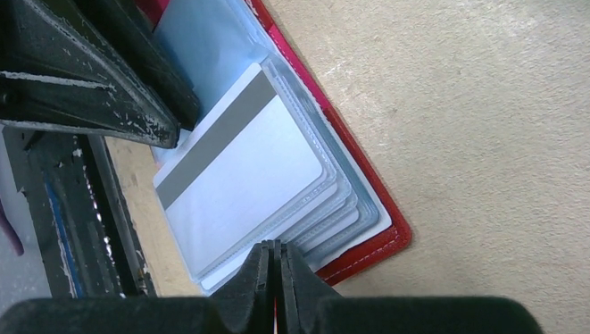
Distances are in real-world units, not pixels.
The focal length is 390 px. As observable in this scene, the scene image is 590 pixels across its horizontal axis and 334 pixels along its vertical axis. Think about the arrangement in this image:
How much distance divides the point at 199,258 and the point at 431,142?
0.11 m

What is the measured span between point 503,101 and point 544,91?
0.034 ft

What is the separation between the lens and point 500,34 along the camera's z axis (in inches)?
4.51

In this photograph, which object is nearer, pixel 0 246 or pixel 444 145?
pixel 444 145

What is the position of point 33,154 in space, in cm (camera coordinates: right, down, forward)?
(-22.5, -1.0, 32.4)

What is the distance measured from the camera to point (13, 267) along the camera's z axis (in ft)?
1.23

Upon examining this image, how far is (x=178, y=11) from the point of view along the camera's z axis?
18.6cm

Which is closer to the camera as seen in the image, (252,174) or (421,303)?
(421,303)

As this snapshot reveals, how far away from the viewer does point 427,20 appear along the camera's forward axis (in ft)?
0.41

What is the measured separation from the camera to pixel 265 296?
0.288ft

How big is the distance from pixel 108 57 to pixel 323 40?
0.09m

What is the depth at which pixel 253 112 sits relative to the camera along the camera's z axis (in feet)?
0.52

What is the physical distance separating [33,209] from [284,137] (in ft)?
0.97

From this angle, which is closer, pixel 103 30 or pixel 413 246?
pixel 413 246

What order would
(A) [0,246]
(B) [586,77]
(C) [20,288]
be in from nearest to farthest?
(B) [586,77]
(C) [20,288]
(A) [0,246]

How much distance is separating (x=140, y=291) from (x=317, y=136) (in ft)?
0.59

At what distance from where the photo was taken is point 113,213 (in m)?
0.26

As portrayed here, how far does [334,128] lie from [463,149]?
0.05 meters

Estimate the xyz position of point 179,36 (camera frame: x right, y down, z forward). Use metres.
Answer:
(-0.056, -0.064, 0.187)

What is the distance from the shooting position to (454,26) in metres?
0.12

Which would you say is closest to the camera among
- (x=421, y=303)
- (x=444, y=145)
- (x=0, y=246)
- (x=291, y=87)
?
(x=421, y=303)

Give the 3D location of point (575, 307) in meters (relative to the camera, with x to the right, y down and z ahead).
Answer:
(0.078, 0.039, 0.109)

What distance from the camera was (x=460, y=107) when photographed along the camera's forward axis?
123mm
